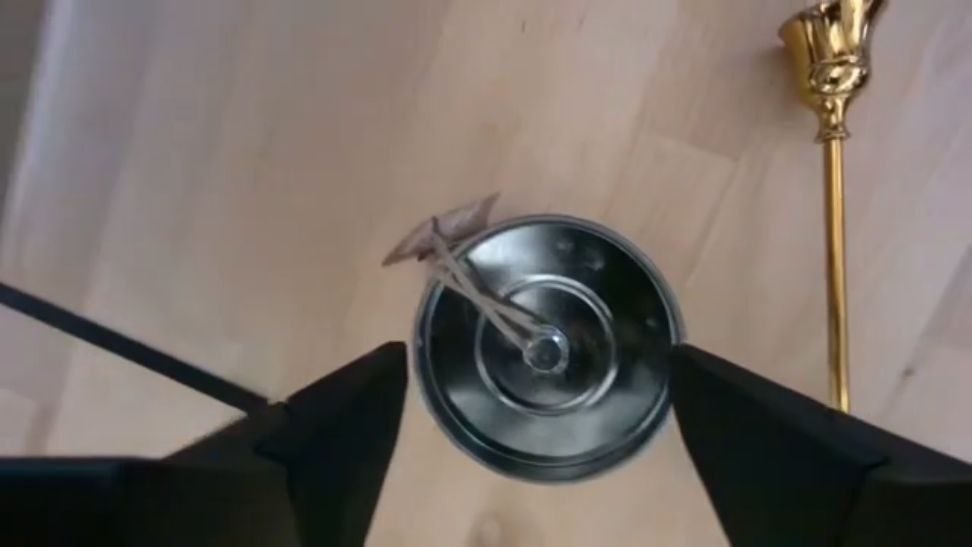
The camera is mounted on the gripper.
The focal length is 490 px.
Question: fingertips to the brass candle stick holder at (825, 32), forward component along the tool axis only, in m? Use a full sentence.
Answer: Only counting the approach direction, the brass candle stick holder at (825, 32) is forward of the fingertip plane by 0.102 m.

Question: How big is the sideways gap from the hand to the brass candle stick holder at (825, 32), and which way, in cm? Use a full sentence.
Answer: For the fingers to line up with the brass candle stick holder at (825, 32), the hand should shift 11.2 cm to the right.

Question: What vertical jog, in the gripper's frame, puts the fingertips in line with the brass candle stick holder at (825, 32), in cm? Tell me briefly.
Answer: Move the gripper 7.9 cm up.

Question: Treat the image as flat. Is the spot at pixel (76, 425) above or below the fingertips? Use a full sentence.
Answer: In the image, the spot at pixel (76, 425) is below the fingertips.

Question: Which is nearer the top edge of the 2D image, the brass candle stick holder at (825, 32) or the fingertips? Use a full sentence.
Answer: The brass candle stick holder at (825, 32) is nearer the top of the 2D image than the fingertips.

